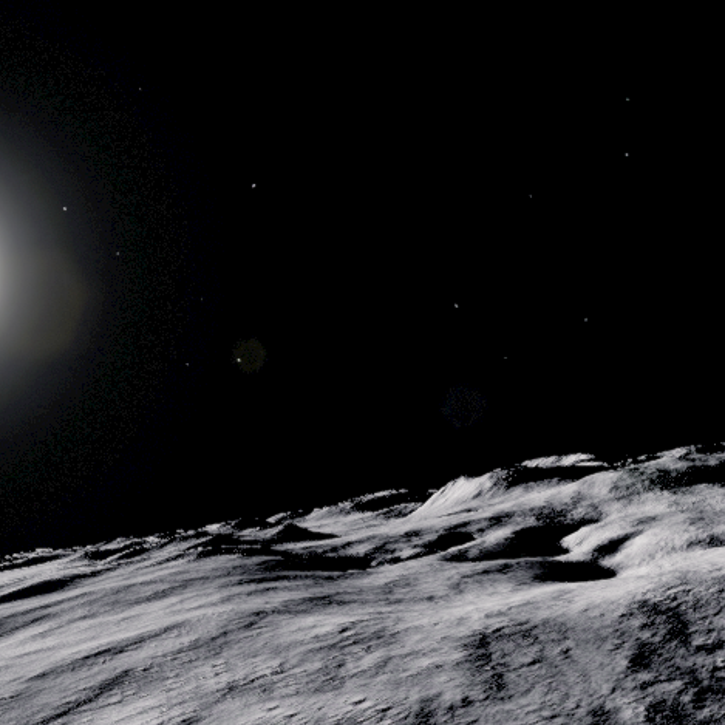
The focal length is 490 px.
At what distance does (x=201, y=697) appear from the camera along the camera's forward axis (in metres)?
46.5

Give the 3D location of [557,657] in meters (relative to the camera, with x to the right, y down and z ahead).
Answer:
(16.96, 26.57, 43.17)

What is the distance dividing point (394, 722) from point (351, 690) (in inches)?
324

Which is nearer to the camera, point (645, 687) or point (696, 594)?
point (645, 687)

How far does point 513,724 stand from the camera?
32872 millimetres

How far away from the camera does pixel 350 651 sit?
52278 mm

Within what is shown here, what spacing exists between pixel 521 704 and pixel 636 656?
1275cm

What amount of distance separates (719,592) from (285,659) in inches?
1876

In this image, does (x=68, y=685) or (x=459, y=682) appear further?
(x=68, y=685)

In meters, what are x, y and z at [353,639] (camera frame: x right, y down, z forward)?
(-1.28, 33.25, 56.59)

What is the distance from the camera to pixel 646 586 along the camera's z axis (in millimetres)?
61280

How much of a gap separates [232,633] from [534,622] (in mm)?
41417

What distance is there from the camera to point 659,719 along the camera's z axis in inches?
1245

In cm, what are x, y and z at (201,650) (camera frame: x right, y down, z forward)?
(-2134, 3870, 6250)

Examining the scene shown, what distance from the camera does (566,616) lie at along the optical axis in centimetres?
5409

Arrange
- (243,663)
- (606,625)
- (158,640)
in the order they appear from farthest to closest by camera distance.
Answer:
(158,640), (243,663), (606,625)

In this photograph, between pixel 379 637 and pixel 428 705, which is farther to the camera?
pixel 379 637

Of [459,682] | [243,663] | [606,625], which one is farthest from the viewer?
[243,663]

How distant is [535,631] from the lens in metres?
50.4

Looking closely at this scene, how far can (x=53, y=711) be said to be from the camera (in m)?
50.4

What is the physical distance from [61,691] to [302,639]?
2938 cm

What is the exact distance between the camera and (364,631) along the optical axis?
196 ft

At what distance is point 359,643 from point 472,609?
66.9 feet
